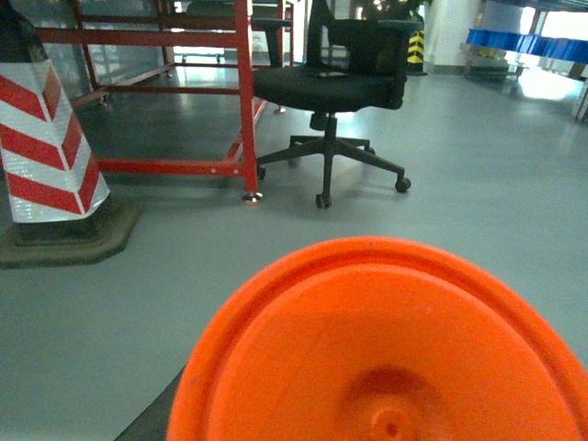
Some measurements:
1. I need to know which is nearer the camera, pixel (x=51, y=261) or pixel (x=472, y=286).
pixel (x=472, y=286)
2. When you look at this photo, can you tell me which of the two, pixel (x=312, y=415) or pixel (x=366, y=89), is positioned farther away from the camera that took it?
pixel (x=366, y=89)
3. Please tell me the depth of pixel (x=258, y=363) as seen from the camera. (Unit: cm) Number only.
8.5
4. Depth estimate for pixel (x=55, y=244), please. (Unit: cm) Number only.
108.1
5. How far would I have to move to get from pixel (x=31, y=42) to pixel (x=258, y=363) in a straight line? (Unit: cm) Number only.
117.4
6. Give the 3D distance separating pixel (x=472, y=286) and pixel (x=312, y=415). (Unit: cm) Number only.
4.7
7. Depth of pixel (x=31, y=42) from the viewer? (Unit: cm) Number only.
92.2
